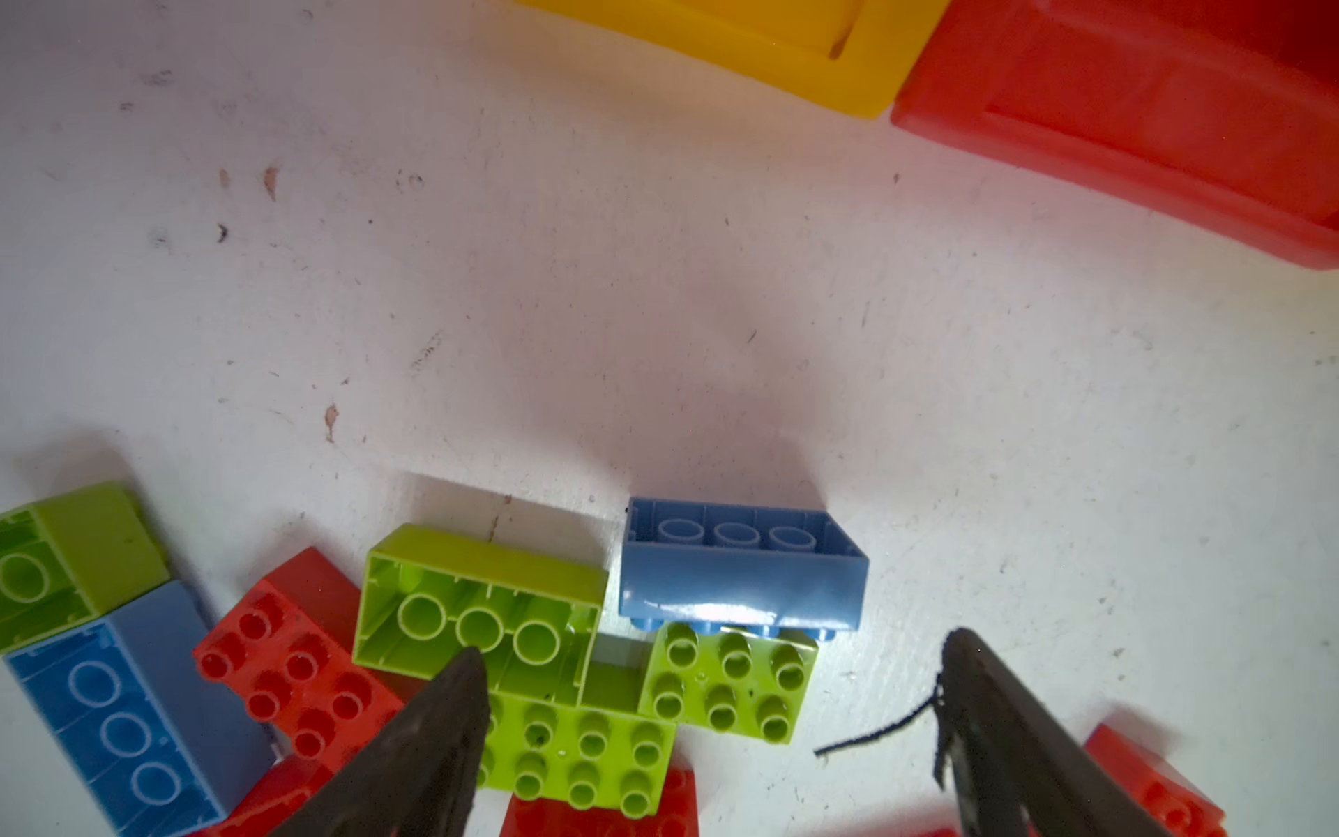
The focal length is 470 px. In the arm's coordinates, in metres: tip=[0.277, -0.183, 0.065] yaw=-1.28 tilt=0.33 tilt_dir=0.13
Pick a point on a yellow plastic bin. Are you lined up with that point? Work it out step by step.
Yellow plastic bin: at (834, 50)
Where the gripper would land: (664, 609)
Gap right in the image: about 0.037 m
Gap up in the image: about 0.119 m
Image right, in the arm's axes = (cos(yaw), sin(yaw)) = (cos(-1.28), sin(-1.28)) = (0.287, -0.958)
Image up, in the arm's axes = (-sin(yaw), cos(yaw)) = (0.958, 0.287)
Move = gap right * image right + gap up * image up = 0.037 * (0.287, -0.958) + 0.119 * (0.958, 0.287) = (0.125, -0.001) m
Goal = tip + move = (0.277, -0.183) + (0.125, -0.001) = (0.402, -0.184) m
Distance to move = sqrt(0.125^2 + (-0.001)^2) = 0.125 m
Lined up (within 0.02 m)? 0.125 >= 0.02, so no
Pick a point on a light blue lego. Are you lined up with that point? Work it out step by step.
Light blue lego: at (764, 570)
Where the gripper would land: (664, 609)
Gap right in the image: about 0.025 m
Gap up in the image: about 0.008 m
Image right, in the arm's axes = (cos(yaw), sin(yaw)) = (cos(-1.28), sin(-1.28)) = (0.287, -0.958)
Image up, in the arm's axes = (-sin(yaw), cos(yaw)) = (0.958, 0.287)
Move = gap right * image right + gap up * image up = 0.025 * (0.287, -0.958) + 0.008 * (0.958, 0.287) = (0.015, -0.022) m
Goal = tip + move = (0.277, -0.183) + (0.015, -0.022) = (0.292, -0.205) m
Distance to move = sqrt(0.015^2 + (-0.022)^2) = 0.027 m
Lined up (within 0.02 m)? 0.027 >= 0.02, so no
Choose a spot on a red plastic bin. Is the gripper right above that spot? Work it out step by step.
Red plastic bin: at (1174, 102)
Where the gripper would land: (664, 609)
Gap right in the image: about 0.105 m
Gap up in the image: about 0.107 m
Image right, in the arm's axes = (cos(yaw), sin(yaw)) = (cos(-1.28), sin(-1.28)) = (0.287, -0.958)
Image up, in the arm's axes = (-sin(yaw), cos(yaw)) = (0.958, 0.287)
Move = gap right * image right + gap up * image up = 0.105 * (0.287, -0.958) + 0.107 * (0.958, 0.287) = (0.133, -0.070) m
Goal = tip + move = (0.277, -0.183) + (0.133, -0.070) = (0.410, -0.253) m
Distance to move = sqrt(0.133^2 + (-0.070)^2) = 0.150 m
Lined up (within 0.02 m)? 0.150 >= 0.02, so no
